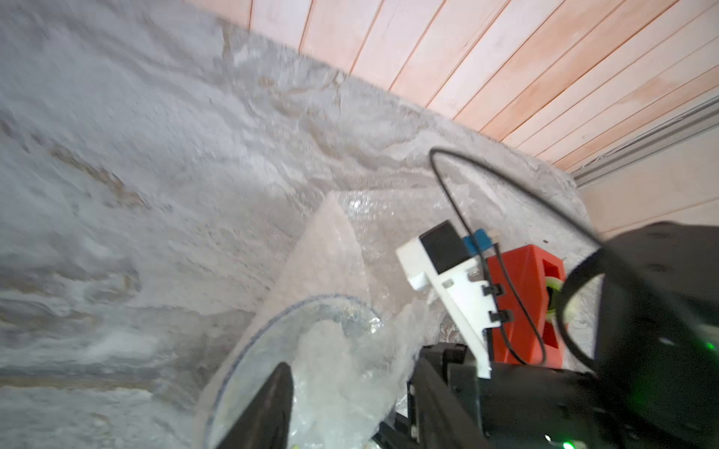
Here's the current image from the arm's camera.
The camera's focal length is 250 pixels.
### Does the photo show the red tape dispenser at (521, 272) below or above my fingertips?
above

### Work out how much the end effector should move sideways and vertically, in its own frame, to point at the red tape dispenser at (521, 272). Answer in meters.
right by 0.192, then down by 0.082

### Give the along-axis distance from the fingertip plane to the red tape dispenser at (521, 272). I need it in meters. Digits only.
0.173

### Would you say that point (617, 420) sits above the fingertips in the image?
no

